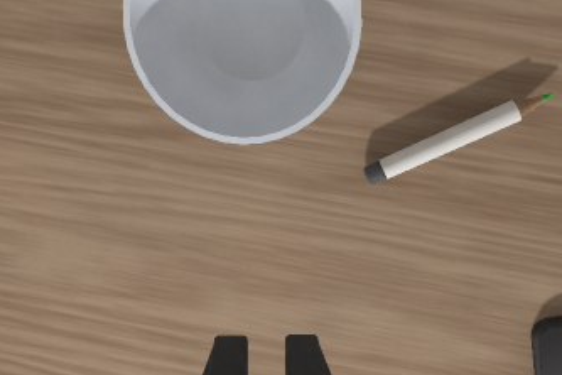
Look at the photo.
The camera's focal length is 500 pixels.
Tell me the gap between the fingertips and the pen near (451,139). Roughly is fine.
The straight-line distance between the gripper tips and the pen near (451,139) is 143 millimetres.
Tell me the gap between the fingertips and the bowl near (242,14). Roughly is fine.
The straight-line distance between the gripper tips and the bowl near (242,14) is 156 millimetres.
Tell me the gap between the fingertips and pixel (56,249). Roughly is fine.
The straight-line distance between the gripper tips and pixel (56,249) is 195 millimetres.
